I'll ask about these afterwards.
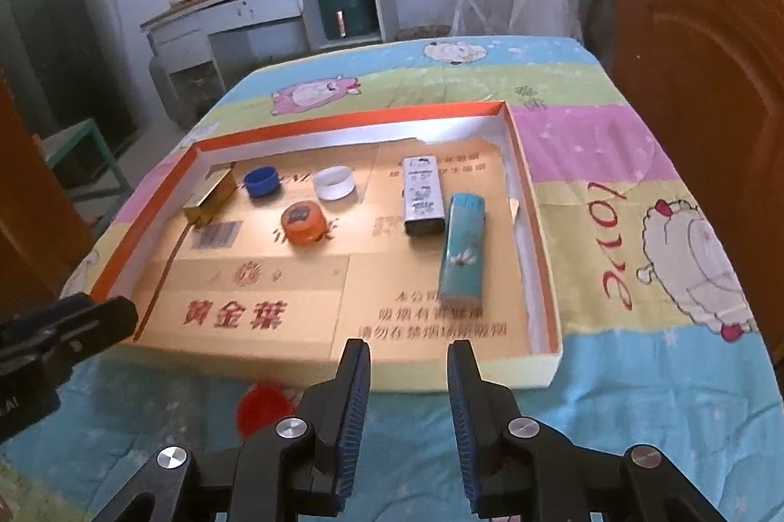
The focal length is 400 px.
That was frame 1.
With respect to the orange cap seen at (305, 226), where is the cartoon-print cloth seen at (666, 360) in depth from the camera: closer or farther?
closer
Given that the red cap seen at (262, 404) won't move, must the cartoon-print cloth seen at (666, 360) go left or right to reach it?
left
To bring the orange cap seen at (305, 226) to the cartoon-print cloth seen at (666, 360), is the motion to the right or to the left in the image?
right
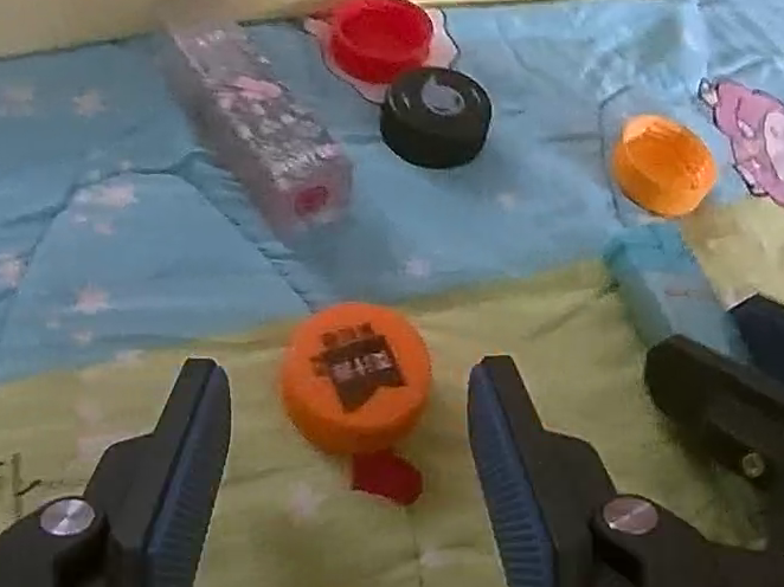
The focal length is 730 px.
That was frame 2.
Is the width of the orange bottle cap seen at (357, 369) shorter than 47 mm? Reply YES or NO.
YES.
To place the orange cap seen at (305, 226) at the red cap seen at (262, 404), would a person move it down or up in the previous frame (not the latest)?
down
